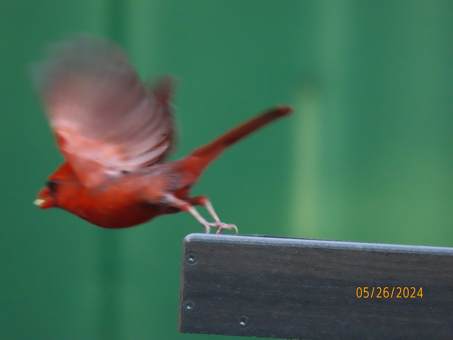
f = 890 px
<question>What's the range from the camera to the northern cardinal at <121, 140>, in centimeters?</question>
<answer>about 74 cm</answer>
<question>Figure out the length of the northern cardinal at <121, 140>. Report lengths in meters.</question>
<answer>about 0.20 m</answer>
